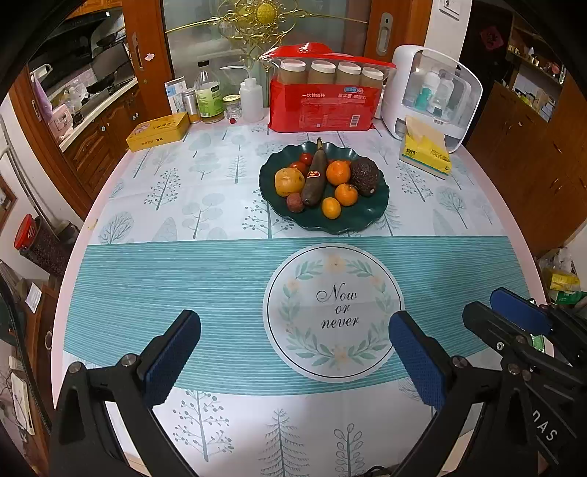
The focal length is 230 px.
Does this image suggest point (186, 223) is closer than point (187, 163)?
Yes

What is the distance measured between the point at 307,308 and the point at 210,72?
2.060ft

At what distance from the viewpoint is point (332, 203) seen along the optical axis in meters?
0.356

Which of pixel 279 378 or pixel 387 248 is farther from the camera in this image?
pixel 387 248

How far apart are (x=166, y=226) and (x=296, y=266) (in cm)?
24.7

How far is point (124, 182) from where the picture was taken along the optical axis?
0.435m

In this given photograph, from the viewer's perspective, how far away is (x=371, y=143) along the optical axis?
1.706 feet

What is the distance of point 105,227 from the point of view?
14.24 inches

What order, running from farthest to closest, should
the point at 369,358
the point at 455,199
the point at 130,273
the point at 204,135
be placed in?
the point at 204,135 → the point at 455,199 → the point at 130,273 → the point at 369,358

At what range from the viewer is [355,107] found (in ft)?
1.545

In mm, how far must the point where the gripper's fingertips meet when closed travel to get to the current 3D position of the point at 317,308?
179

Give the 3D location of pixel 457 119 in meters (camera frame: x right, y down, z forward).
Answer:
(0.468, -0.367, 0.429)

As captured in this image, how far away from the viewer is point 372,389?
0.240 metres

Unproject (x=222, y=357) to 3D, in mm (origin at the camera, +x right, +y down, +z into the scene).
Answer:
(-91, 141, 259)

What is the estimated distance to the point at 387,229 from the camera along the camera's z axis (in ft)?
1.225

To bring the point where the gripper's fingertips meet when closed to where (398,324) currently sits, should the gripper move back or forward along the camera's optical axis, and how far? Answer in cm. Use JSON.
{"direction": "back", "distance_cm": 3.4}

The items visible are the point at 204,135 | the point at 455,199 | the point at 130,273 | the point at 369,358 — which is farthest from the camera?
the point at 204,135

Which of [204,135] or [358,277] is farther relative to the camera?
[204,135]

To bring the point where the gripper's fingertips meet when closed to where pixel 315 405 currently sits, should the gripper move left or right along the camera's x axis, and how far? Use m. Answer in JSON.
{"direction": "right", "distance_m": 0.029}

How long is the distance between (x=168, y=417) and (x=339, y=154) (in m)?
0.565

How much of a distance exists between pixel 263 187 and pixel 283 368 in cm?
28.8

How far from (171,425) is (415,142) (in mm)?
723

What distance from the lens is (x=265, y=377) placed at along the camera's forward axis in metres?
0.249

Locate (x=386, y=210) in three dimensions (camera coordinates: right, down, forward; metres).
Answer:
(0.177, -0.072, 0.396)

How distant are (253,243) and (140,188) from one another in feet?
1.051

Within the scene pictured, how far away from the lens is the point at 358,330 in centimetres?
28.4

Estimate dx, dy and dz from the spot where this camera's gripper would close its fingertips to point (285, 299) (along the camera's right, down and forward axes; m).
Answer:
(-0.008, 0.035, 0.175)
